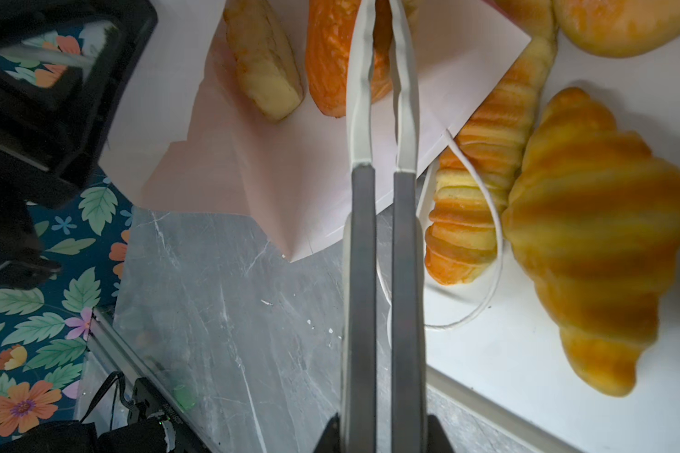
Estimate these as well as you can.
Putting the brown croissant at pixel <493, 135> into the spot the loaf at pixel <615, 23> currently occupies means moving it which way in the image, left or right? -> right
To open up the sideways distance to the brown croissant at pixel <493, 135>, should the arm shift left or right as seen by the wrist camera? -> left
Which way, left or right, should a helper shove the loaf at pixel <615, 23>, as seen by the camera, so the gap between it and the gripper shrinks? -> left
A scanner reads this picture one horizontal line at a time, beginning with the bottom line. Which of the loaf at pixel <615, 23> or the brown croissant at pixel <493, 135> does it reach first? -> the brown croissant
